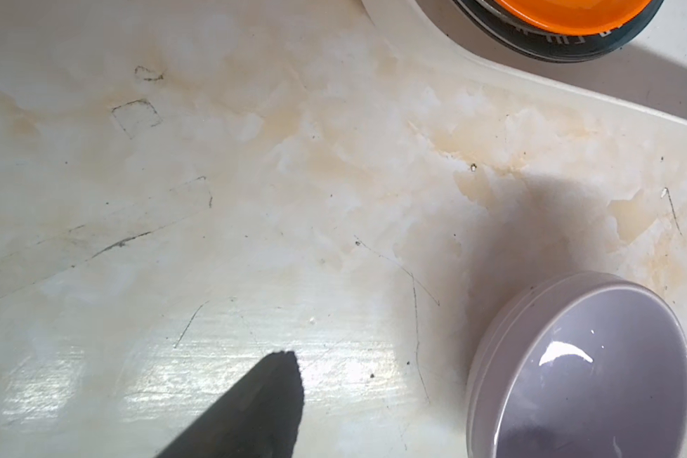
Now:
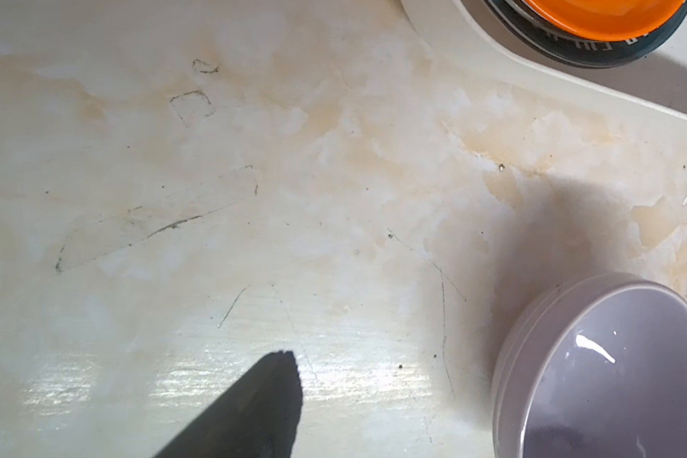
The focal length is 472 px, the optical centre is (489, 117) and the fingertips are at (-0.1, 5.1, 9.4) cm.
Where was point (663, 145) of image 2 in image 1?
[641, 137]
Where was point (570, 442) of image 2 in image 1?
[541, 445]
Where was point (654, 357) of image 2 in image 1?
[632, 356]
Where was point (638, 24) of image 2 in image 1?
[611, 16]
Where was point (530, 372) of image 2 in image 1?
[505, 375]
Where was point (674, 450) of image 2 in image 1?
[653, 449]
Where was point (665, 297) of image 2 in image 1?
[643, 297]
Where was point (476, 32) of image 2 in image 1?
[432, 30]
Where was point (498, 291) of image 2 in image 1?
[472, 294]
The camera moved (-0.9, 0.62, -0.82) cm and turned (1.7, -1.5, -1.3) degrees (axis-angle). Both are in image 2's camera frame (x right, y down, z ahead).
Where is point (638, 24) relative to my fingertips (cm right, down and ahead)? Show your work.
Same point in image 1: (611, 16)
Lens distortion: small, but non-square pixels can throw off triangulation
Depth ≈ 23.6 cm
Right of the camera ≈ 7.5 cm
Down from the camera ≈ -4.3 cm
From the fingertips = (right, down, depth) − fingertips = (7.5, -4.3, 23.6) − (-0.1, 5.1, 9.4) = (7.6, -9.4, 14.2) cm
If I closed now, would that point be between the fingertips? no
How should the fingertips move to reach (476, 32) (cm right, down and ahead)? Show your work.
Same point in image 1: (432, 30)
Lens distortion: small
Without the rotation = (432, 30) rotated by (-1.7, 1.5, 1.3) degrees = (447, 44)
Disparity in x = 447 − 476 = -29 px
Pixels from centre = 447 − 489 = -42 px
Depth = (focal length × move right − pixels from centre × move ahead) ÷ disparity = (472 × (-0.9) − (-42) × (-0.82)) ÷ (-29) = (-424.8 − 34.44) ÷ (-29) = -459.24 ÷ (-29) = 15.8 cm
Right of the camera ≈ -0.4 cm
Down from the camera ≈ -2.6 cm
From the fingertips = (right, down, depth) − fingertips = (-0.4, -2.6, 15.8) − (-0.1, 5.1, 9.4) = (-0.3, -7.7, 6.4) cm
If I closed now, would that point be between the fingertips? no
